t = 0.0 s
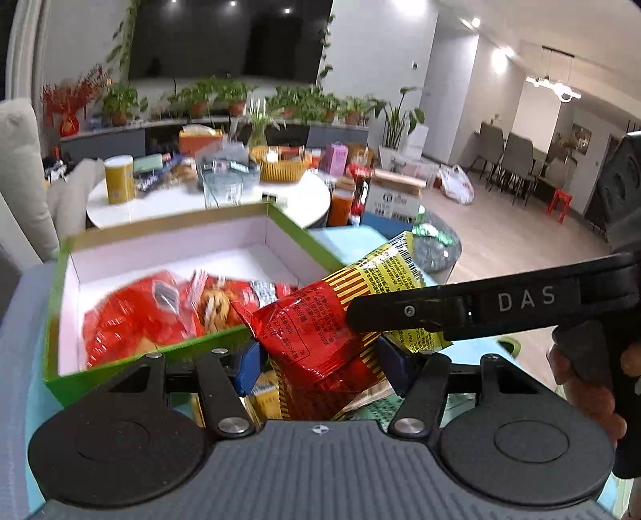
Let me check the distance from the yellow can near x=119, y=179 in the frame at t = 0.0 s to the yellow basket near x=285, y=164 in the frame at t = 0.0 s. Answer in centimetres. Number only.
49.2

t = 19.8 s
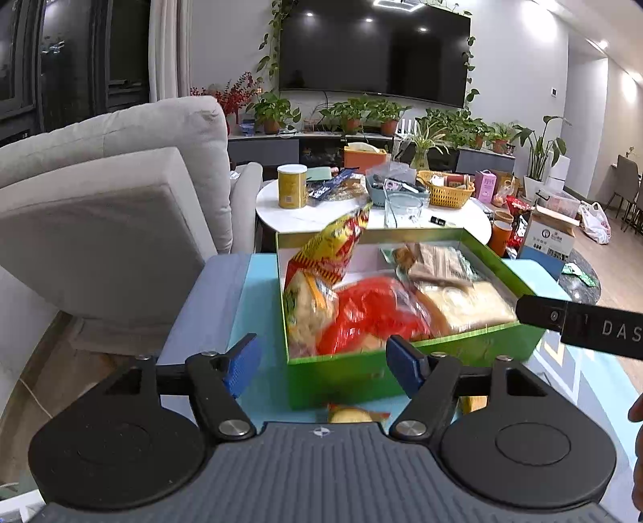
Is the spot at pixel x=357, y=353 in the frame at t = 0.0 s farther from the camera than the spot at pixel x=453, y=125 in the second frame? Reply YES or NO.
NO

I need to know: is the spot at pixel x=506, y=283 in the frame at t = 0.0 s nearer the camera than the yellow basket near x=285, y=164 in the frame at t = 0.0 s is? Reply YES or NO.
YES

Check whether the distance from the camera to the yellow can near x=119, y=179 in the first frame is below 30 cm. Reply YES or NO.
NO

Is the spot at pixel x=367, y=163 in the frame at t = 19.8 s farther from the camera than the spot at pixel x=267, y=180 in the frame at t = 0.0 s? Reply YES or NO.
YES

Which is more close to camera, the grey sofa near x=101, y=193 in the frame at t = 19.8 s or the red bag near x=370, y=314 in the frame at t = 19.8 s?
red bag

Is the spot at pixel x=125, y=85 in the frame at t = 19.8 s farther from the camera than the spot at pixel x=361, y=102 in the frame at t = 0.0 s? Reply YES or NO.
NO

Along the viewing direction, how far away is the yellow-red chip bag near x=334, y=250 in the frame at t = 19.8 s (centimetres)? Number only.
27.6

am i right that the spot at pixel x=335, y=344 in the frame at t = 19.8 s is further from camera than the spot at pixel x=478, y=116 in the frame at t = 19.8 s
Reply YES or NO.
NO

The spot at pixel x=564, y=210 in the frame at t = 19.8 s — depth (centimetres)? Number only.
198.9

